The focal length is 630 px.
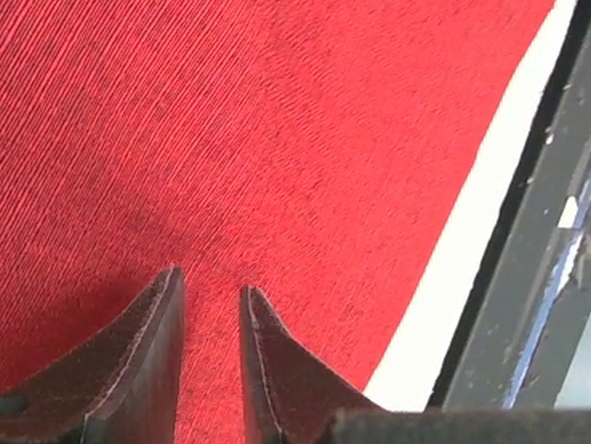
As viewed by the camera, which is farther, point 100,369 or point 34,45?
point 34,45

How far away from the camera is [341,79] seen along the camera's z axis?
0.612 ft

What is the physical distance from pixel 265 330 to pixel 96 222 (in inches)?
2.14

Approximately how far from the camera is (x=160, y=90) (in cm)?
14.6

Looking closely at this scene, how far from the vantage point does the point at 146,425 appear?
0.325ft

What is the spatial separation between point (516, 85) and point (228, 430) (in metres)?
0.185

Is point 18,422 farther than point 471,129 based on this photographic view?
No

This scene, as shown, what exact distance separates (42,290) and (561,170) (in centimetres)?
26.9

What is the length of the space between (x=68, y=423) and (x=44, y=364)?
0.259 ft

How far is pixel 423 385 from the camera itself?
0.910 ft

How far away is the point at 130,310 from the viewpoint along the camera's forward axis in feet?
0.401

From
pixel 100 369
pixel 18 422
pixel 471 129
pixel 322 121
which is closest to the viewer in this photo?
pixel 18 422

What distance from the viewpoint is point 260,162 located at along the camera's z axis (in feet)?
0.560

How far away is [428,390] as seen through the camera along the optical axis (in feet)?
0.925

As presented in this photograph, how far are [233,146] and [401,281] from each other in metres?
0.090

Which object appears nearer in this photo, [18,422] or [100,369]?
[18,422]

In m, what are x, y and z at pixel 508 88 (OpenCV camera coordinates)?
(0.087, -0.055, 0.267)

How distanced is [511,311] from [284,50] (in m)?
0.209

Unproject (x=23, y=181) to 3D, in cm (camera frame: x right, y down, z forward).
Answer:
(-5.7, -0.8, 12.7)

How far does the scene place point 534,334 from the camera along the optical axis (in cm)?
34.3

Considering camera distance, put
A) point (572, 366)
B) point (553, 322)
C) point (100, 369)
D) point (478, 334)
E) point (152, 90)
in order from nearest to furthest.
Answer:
point (100, 369)
point (152, 90)
point (478, 334)
point (553, 322)
point (572, 366)

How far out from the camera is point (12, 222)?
127mm

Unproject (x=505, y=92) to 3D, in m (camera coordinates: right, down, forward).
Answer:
(0.078, -0.048, 0.242)
